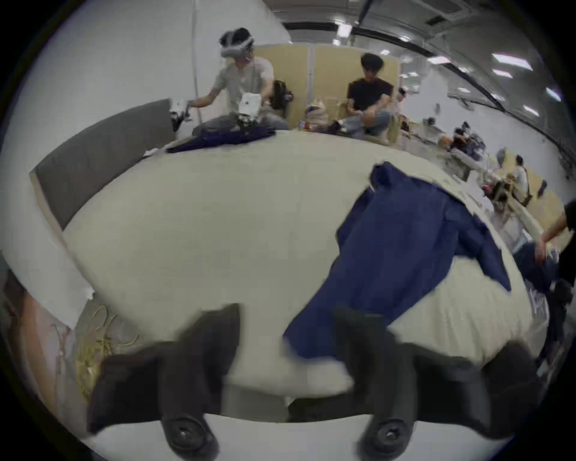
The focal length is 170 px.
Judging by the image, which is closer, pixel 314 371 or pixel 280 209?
pixel 314 371

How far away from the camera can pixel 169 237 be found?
0.302 meters

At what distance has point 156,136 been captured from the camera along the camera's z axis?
2.869 ft

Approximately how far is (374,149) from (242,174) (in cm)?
75.6

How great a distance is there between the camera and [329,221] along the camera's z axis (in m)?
0.338

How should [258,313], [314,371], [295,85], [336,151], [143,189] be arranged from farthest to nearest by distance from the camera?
1. [295,85]
2. [336,151]
3. [143,189]
4. [258,313]
5. [314,371]

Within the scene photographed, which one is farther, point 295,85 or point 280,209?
point 295,85

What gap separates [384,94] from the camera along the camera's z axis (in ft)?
3.338

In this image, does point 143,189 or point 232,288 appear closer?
point 232,288

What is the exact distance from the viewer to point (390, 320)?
188mm

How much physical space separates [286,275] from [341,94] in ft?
6.875

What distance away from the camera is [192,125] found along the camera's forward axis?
4.210 ft

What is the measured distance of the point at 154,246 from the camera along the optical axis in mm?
281

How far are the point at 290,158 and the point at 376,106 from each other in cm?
106.7

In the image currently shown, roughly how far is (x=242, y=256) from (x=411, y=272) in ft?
0.905

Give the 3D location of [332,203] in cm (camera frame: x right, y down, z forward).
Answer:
(10.4, -6.5, 38.2)

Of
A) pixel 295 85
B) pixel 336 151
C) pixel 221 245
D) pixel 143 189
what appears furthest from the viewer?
pixel 295 85

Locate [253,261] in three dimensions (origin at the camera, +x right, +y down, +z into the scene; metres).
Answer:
(-0.055, 0.048, 0.267)

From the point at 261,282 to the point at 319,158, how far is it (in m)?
0.527

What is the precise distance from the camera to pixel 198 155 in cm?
67.5

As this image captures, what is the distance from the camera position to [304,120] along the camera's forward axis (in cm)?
166.8

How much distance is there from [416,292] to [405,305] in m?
0.030

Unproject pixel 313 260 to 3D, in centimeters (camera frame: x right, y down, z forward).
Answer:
(4.0, 4.7, 26.9)
